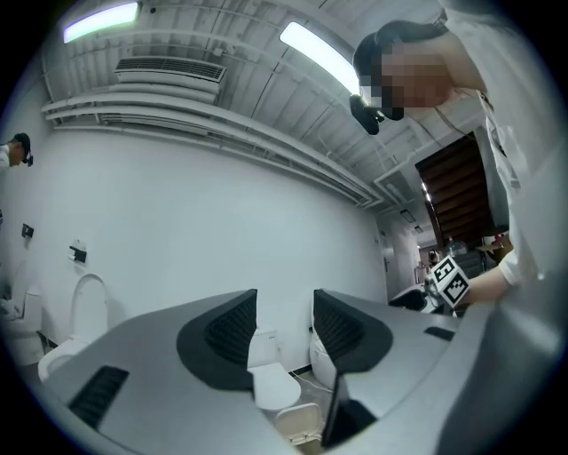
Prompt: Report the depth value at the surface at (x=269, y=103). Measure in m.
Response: 1.193 m.

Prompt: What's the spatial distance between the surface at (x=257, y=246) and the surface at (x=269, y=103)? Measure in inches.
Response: 62.7 in.

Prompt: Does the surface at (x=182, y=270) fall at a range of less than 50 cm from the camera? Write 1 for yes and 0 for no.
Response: 0

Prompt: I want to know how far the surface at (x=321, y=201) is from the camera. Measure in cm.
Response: 201.8 cm.

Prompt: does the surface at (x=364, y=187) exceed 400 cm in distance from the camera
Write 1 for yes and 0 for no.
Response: 0

